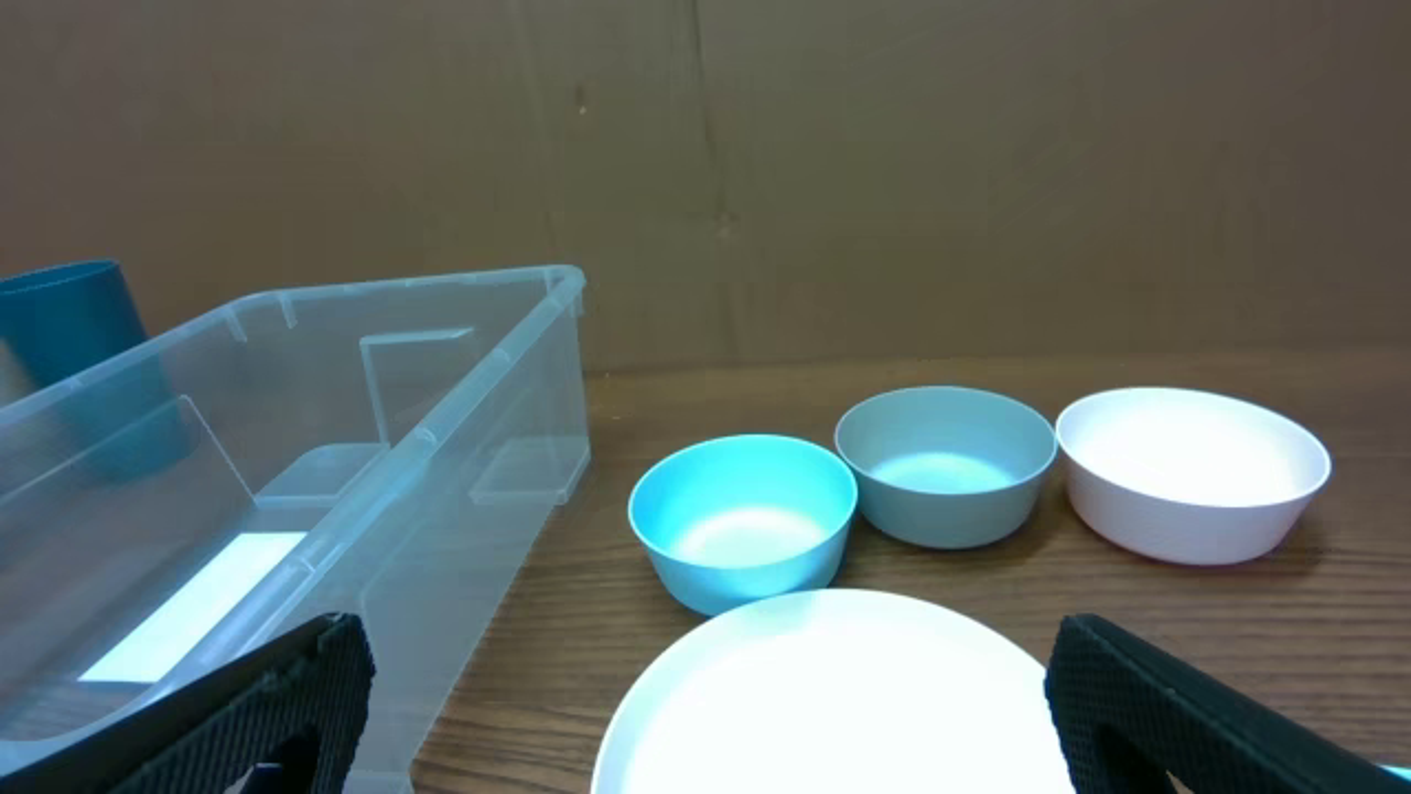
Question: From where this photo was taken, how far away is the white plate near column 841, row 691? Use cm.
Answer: 30.9 cm from the camera.

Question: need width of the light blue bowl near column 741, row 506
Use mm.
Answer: Just about 119 mm.

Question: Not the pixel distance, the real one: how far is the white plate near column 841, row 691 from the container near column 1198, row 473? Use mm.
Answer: Roughly 255 mm in a straight line.

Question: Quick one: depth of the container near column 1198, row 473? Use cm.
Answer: Maybe 40.3 cm.

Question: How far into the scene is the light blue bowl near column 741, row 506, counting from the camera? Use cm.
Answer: Around 43.7 cm.

